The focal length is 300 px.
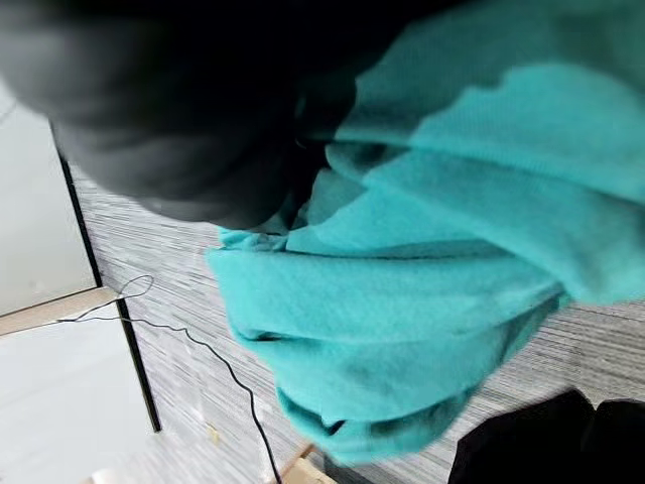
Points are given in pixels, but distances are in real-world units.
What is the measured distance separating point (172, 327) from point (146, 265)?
0.329 meters

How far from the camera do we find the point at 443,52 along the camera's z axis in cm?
8.3

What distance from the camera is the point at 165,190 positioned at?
85 millimetres

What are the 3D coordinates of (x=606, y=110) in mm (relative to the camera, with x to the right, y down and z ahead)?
(73, -36, 75)

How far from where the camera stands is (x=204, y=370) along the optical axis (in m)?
1.315

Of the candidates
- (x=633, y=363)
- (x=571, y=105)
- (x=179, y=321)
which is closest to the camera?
(x=571, y=105)

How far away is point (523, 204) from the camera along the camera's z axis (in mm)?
75

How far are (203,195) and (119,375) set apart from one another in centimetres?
202.5

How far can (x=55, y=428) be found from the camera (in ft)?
5.014

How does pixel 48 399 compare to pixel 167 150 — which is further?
pixel 48 399

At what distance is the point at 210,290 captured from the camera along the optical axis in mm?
1188

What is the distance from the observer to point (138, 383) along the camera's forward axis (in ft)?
5.700

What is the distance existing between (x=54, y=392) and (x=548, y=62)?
2135 mm

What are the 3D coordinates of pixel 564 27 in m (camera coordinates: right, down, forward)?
(0.056, -0.050, 0.066)

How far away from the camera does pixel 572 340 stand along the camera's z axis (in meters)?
0.548

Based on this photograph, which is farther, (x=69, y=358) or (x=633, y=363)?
(x=69, y=358)

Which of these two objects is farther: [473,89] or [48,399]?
[48,399]

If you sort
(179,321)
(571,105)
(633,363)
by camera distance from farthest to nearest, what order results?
(179,321)
(633,363)
(571,105)

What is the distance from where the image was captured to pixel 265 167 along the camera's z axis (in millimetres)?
92

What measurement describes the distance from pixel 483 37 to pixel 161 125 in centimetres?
8.1

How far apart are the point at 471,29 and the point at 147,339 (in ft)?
6.106

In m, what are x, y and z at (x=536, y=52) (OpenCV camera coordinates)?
(0.052, -0.047, 0.070)

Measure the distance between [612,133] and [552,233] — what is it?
0.039 metres
